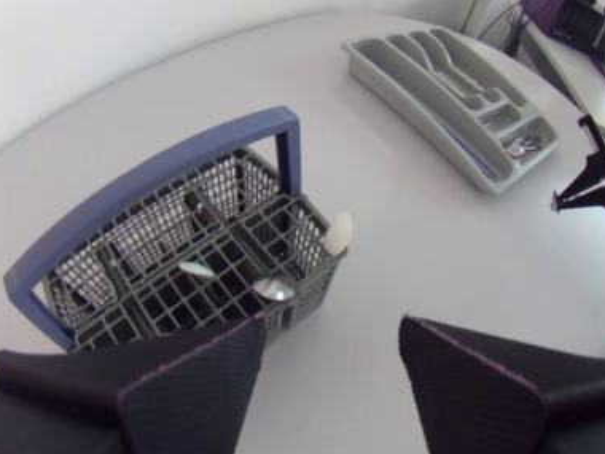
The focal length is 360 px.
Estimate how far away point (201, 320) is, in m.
0.235
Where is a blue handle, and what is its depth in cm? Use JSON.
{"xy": [214, 142], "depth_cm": 18.9}
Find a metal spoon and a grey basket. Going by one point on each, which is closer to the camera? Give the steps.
Metal spoon: at (271, 285), depth: about 24.7 cm
Grey basket: at (225, 219), depth: about 27.8 cm
Comparison: 24.7 < 27.8
Closer to the camera: metal spoon
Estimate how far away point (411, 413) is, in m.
0.328
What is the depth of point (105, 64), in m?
0.489
